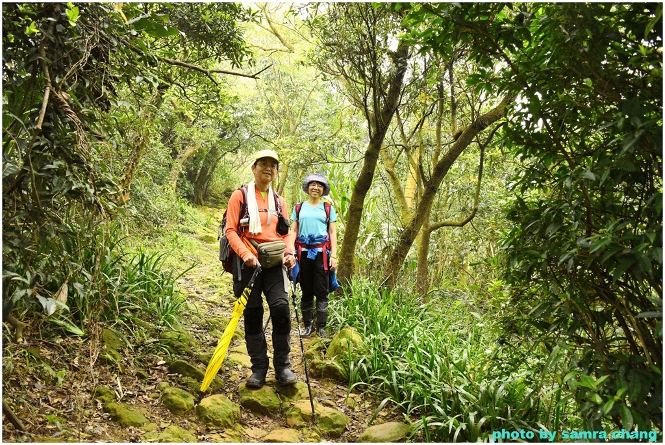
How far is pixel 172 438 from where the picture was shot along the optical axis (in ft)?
9.51

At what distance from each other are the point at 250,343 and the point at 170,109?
18.4 ft

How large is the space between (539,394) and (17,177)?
3.29m

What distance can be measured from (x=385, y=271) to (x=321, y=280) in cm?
137

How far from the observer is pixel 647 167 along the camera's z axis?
224cm

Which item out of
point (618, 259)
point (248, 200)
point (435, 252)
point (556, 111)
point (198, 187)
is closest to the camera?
point (618, 259)

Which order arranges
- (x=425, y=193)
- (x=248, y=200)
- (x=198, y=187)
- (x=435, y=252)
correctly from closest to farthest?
(x=248, y=200), (x=425, y=193), (x=435, y=252), (x=198, y=187)

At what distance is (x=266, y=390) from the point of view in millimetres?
3713

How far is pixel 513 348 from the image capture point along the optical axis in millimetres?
3035

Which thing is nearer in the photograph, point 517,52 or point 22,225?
point 22,225

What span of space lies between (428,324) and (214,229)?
990cm

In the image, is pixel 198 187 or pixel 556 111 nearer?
pixel 556 111

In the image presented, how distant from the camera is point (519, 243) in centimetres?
264

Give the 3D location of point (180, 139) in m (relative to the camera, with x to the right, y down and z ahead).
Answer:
(-4.36, -2.36, 13.02)

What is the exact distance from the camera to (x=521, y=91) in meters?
2.66

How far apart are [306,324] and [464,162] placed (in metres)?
4.71

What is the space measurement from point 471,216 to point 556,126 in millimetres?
3744

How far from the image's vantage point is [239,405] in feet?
11.7

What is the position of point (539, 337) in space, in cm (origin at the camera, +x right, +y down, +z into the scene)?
(123, 68, 269)

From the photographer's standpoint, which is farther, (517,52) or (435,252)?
(435,252)

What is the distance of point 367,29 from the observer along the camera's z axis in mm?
4988

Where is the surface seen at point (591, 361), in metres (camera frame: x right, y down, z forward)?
(1.31, 0.70, 2.30)

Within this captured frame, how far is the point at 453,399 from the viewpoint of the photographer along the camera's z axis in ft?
10.7
